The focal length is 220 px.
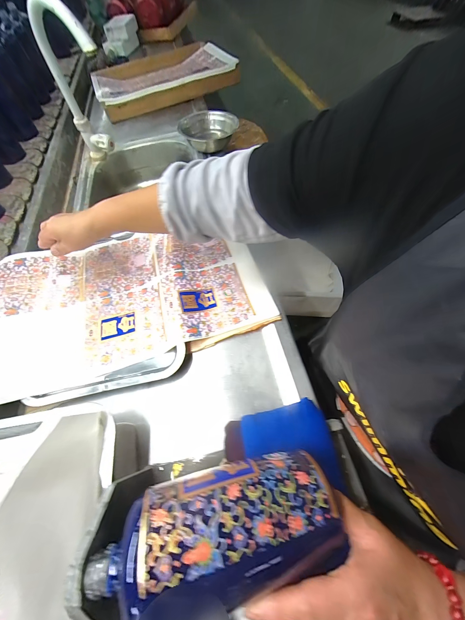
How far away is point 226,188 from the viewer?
0.905ft

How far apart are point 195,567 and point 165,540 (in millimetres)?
25

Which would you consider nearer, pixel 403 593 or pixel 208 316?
pixel 403 593

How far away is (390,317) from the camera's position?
18.6 cm

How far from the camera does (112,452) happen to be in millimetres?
245

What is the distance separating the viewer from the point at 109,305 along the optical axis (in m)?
0.409

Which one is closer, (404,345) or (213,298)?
(404,345)

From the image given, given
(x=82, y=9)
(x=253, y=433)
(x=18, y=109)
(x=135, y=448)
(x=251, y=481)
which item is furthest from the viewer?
(x=82, y=9)

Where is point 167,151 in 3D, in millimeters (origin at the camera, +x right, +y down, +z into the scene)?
(-207, -506, 701)

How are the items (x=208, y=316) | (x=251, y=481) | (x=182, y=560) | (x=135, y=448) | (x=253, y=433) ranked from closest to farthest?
1. (x=182, y=560)
2. (x=251, y=481)
3. (x=253, y=433)
4. (x=135, y=448)
5. (x=208, y=316)

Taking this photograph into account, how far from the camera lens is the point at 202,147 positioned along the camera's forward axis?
0.600 meters

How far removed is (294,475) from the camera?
0.188 m

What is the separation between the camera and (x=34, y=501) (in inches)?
6.87

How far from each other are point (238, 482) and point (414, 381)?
158 mm

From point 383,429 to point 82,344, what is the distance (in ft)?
1.400

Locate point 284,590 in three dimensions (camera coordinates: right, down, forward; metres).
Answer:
(0.037, 0.203, 0.159)

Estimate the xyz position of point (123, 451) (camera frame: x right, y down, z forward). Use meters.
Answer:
(-0.136, 0.177, 0.274)

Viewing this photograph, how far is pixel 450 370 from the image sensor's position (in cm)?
14.3

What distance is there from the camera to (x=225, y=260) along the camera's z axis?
42.9cm

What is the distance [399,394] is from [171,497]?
0.641ft

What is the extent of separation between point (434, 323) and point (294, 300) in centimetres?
75.2

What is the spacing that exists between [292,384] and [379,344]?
0.156m

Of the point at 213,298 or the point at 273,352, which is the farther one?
the point at 213,298
